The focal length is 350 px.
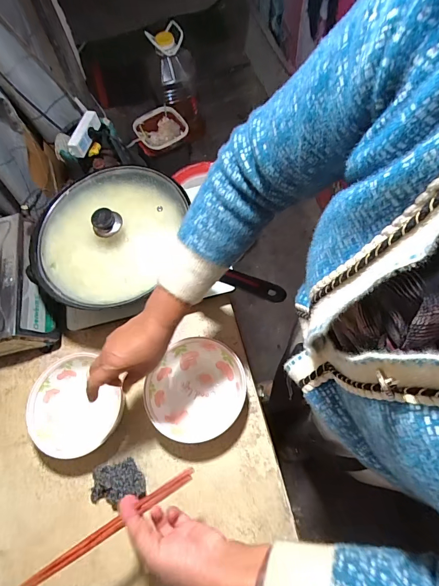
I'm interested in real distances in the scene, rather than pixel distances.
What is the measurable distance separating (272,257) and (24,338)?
3.675 ft

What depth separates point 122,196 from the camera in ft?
2.258

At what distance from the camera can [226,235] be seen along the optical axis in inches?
16.67

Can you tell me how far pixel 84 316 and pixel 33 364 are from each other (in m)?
0.156

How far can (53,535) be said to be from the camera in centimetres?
58.4

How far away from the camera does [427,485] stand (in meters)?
0.241

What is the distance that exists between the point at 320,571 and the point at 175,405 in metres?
0.355

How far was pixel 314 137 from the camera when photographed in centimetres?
29.3

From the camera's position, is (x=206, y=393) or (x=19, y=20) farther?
(x=19, y=20)

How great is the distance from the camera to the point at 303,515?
116.8 centimetres

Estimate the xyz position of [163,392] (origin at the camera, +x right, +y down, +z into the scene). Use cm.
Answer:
(-10.3, 18.2, 64.4)

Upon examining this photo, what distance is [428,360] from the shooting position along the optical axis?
8.14 inches

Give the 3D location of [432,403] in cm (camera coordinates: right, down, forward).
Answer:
(13.7, 7.1, 22.5)

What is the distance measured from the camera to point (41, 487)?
0.622 meters

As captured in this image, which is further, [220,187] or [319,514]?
[319,514]

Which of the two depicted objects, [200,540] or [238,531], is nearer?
[200,540]

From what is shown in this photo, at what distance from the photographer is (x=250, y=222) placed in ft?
1.381

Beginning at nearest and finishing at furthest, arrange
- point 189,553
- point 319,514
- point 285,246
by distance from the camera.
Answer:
point 189,553, point 319,514, point 285,246

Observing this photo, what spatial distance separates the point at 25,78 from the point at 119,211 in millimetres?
626

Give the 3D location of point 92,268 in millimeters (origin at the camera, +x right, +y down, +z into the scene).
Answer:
(-239, -47, 659)

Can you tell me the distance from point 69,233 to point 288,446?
3.368 feet

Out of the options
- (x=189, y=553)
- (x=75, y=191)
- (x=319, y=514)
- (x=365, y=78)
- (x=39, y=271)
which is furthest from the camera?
(x=319, y=514)

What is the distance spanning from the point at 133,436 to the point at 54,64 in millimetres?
1683
